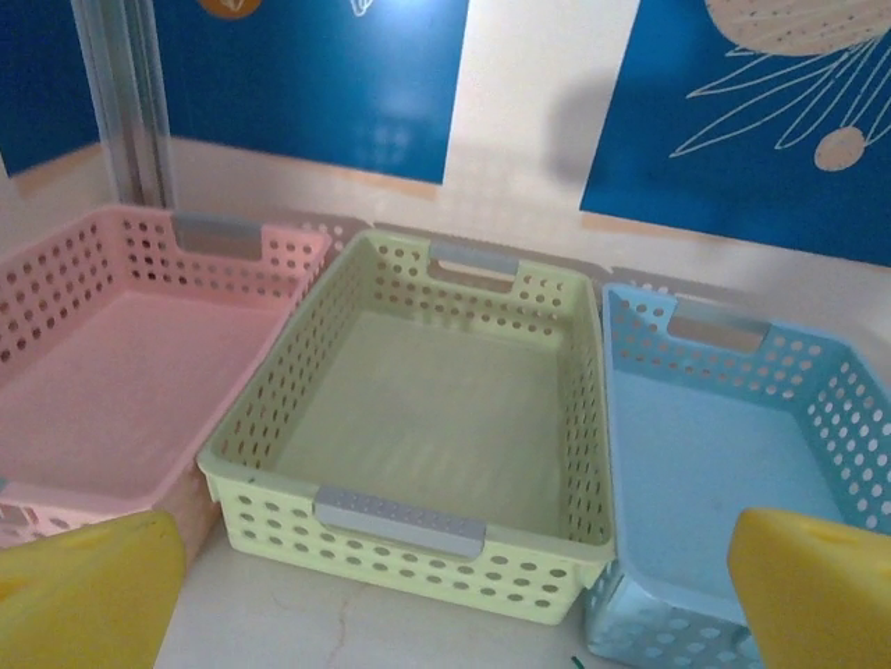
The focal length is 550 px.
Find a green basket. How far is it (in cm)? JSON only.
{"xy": [412, 445], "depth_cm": 39.1}
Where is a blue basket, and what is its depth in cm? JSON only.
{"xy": [774, 418], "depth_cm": 47.3}
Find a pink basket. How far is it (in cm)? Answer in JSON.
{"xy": [134, 335], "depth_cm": 45.0}
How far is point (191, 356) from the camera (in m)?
0.439
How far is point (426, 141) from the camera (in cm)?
46.6
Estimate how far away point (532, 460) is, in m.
0.395
